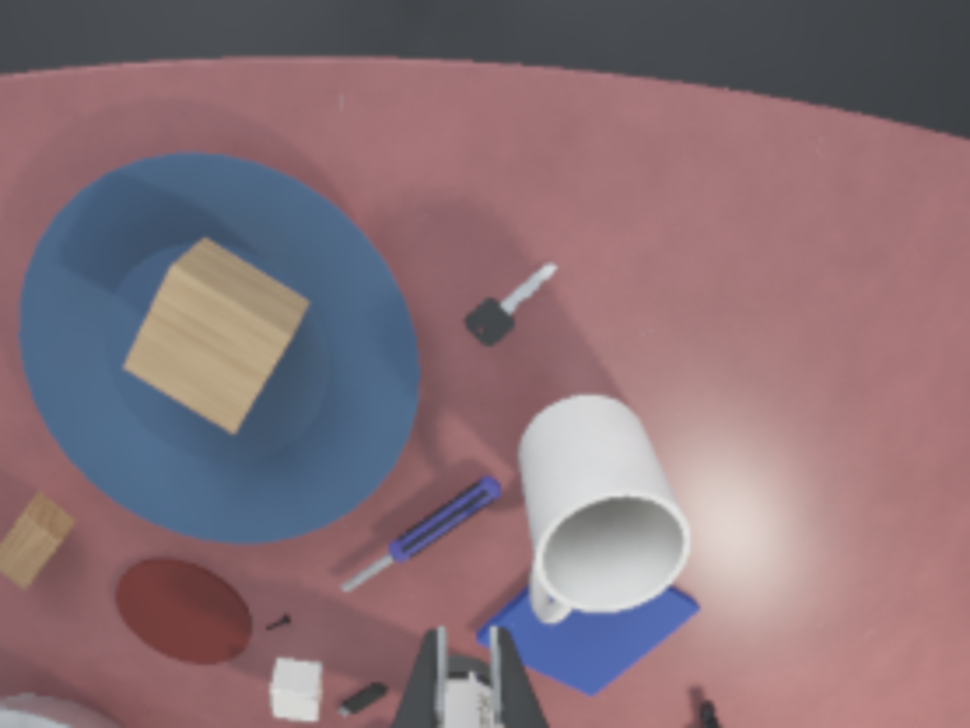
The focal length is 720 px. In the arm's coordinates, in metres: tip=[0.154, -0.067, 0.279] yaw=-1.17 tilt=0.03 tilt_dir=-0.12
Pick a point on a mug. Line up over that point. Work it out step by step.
Mug: pixel (611, 533)
Going straight down, the gripper lands at: (456, 284)
Offset right in the image ≈ 0.080 m
Offset up in the image ≈ -0.128 m
Image right, in the arm's axes = (cos(yaw), sin(yaw)) = (cos(-1.17), sin(-1.17)) = (0.390, -0.921)
Image up, in the arm's axes = (-sin(yaw), cos(yaw)) = (0.921, 0.390)
Move = offset right × image right + offset up × image up = 0.080 × (0.390, -0.921) + (-0.128) × (0.921, 0.390) = (-0.087, -0.124) m
Target = tip + move = (0.154, -0.067) + (-0.087, -0.124) = (0.067, -0.191) m
Length of the move = √((-0.087)² + (-0.124)²) = 0.151 m
Lined up before the move (within 0.02 m)? 0.151 ≥ 0.02, so no
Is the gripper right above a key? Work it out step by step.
Key: pixel (499, 313)
Going straight down, the gripper lands at: (456, 284)
Offset right in the image ≈ 0.021 m
Offset up in the image ≈ -0.014 m
Image right, in the arm's axes = (cos(yaw), sin(yaw)) = (cos(-1.17), sin(-1.17)) = (0.390, -0.921)
Image up, in the arm's axes = (-sin(yaw), cos(yaw)) = (0.921, 0.390)
Move = offset right × image right + offset up × image up = 0.021 × (0.390, -0.921) + (-0.014) × (0.921, 0.390) = (-0.005, -0.025) m
Target = tip + move = (0.154, -0.067) + (-0.005, -0.025) = (0.149, -0.092) m
Length of the move = √((-0.005)² + (-0.025)²) = 0.025 m
Lined up (within 0.02 m)? 0.025 ≥ 0.02, so no
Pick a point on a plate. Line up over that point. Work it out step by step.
Plate: pixel (309, 400)
Going straight down, the gripper lands at: (456, 284)
Offset right in the image ≈ -0.077 m
Offset up in the image ≈ -0.061 m
Image right, in the arm's axes = (cos(yaw), sin(yaw)) = (cos(-1.17), sin(-1.17)) = (0.390, -0.921)
Image up, in the arm's axes = (-sin(yaw), cos(yaw)) = (0.921, 0.390)
Move = offset right × image right + offset up × image up = -0.077 × (0.390, -0.921) + (-0.061) × (0.921, 0.390) = (-0.086, 0.047) m
Target = tip + move = (0.154, -0.067) + (-0.086, 0.047) = (0.068, -0.020) m
Length of the move = √((-0.086)² + 0.047²) = 0.098 m
Lined up before the move (within 0.02 m)? 0.098 ≥ 0.02, so no
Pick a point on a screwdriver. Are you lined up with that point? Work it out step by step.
Screwdriver: pixel (435, 526)
Going straight down, the gripper lands at: (456, 284)
Offset right in the image ≈ -0.013 m
Offset up in the image ≈ -0.136 m
Image right, in the arm's axes = (cos(yaw), sin(yaw)) = (cos(-1.17), sin(-1.17)) = (0.390, -0.921)
Image up, in the arm's axes = (-sin(yaw), cos(yaw)) = (0.921, 0.390)
Move = offset right × image right + offset up × image up = -0.013 × (0.390, -0.921) + (-0.136) × (0.921, 0.390) = (-0.130, -0.041) m
Target = tip + move = (0.154, -0.067) + (-0.130, -0.041) = (0.024, -0.108) m
Length of the move = √((-0.130)² + (-0.041)²) = 0.136 m
Lined up (within 0.02 m)? 0.136 ≥ 0.02, so no
